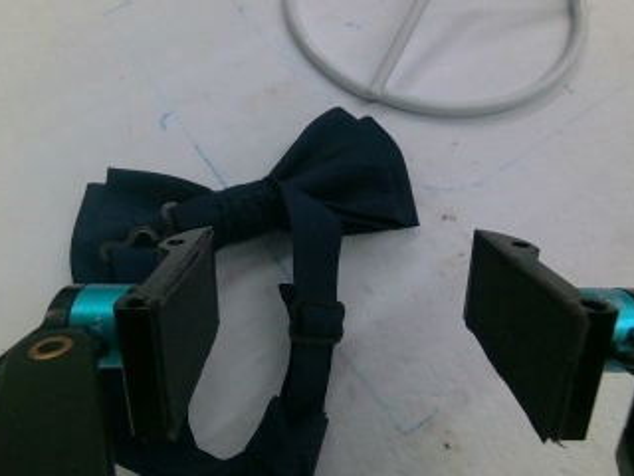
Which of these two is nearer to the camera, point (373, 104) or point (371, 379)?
point (371, 379)

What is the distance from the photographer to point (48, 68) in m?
0.181

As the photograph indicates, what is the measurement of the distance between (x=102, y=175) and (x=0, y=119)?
53 mm

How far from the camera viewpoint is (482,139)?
17.6 centimetres

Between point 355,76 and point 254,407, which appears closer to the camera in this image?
point 254,407

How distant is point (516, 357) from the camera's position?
8.5cm

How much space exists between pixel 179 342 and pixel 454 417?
0.099 metres

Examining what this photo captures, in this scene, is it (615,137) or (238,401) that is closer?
(238,401)

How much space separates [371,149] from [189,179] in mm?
70

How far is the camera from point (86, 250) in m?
0.136

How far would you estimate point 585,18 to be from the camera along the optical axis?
0.202 meters

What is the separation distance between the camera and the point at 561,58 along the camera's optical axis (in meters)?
0.193

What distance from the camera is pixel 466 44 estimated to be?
7.71 inches

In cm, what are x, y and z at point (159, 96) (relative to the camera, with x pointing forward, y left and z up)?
(17.8, 6.6, 6.0)

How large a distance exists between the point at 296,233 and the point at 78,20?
0.519ft

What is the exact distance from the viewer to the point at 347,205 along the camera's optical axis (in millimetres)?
149

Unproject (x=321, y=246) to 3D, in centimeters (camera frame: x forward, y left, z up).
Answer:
(12.7, -0.1, -0.3)
